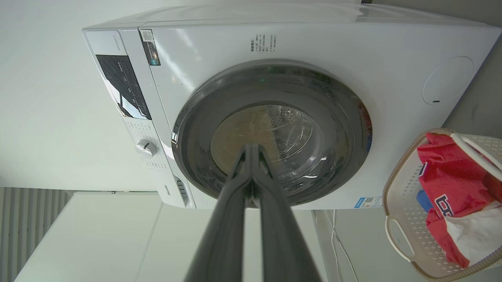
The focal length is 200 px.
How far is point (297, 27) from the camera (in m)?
0.342
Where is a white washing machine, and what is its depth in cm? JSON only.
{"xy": [319, 80], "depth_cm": 35.8}
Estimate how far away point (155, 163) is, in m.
0.582
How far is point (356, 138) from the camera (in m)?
0.447
